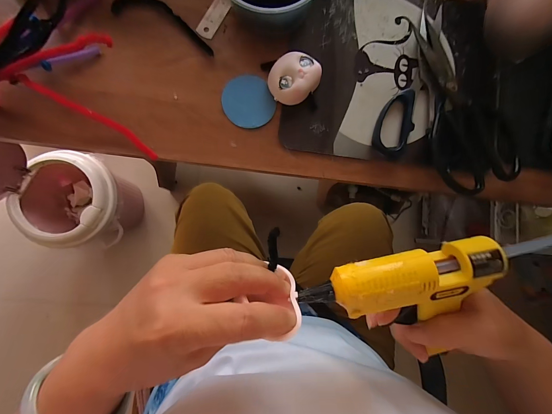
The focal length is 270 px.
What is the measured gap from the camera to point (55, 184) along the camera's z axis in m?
0.733

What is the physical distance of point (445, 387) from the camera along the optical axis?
1.320ft

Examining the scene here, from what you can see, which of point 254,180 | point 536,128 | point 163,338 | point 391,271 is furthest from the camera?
point 254,180

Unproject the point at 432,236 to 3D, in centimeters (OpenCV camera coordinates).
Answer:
(56.4, 10.5, 95.5)

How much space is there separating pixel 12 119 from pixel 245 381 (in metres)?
0.338

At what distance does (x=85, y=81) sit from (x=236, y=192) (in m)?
0.749

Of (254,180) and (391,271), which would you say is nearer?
(391,271)

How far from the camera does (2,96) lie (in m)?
0.260

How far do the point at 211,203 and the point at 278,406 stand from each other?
0.373 m

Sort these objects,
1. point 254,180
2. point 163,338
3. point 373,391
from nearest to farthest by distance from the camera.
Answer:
point 163,338
point 373,391
point 254,180

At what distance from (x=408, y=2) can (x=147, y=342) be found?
41.8 centimetres

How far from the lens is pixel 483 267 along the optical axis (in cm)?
17.9

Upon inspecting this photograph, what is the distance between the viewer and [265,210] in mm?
1041

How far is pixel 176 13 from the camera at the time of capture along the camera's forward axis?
282mm

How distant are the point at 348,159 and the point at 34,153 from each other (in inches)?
28.79

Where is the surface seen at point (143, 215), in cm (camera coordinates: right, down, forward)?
(-47.1, 2.9, 94.3)

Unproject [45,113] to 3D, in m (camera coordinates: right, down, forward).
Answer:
(-0.228, -0.092, 0.263)

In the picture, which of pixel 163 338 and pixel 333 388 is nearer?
pixel 163 338

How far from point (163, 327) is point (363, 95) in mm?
294

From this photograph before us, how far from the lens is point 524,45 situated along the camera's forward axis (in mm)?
300

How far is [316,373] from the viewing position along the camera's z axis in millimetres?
231

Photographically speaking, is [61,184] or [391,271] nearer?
[391,271]

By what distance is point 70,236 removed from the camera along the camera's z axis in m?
0.638
